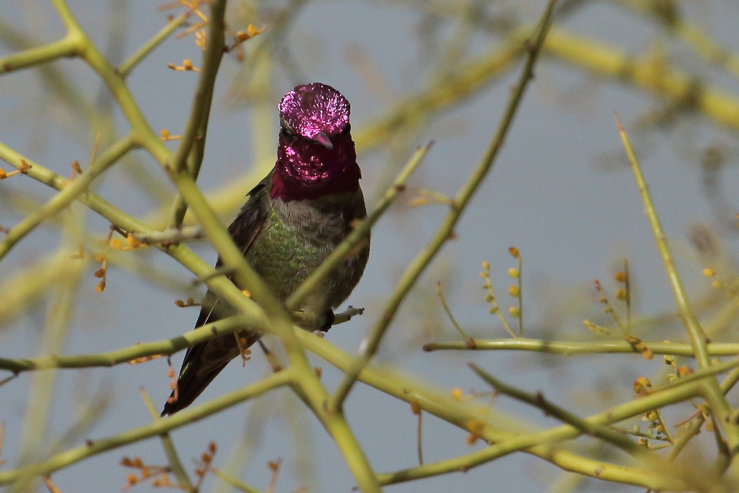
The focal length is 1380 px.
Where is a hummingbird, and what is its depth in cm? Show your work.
Position in the image: (292, 227)
Edges: (170, 413), (348, 103)
Span in the image = sqrt((348 - 170)**2 + (413 - 103)**2) = 357 px
Physical span ~ 9.8 cm
Depth = focal length * physical span / span in the image = 1380 * 9.8 / 357 = 37.9 cm
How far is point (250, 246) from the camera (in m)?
0.390
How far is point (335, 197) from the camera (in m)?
0.372
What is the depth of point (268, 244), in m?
0.385
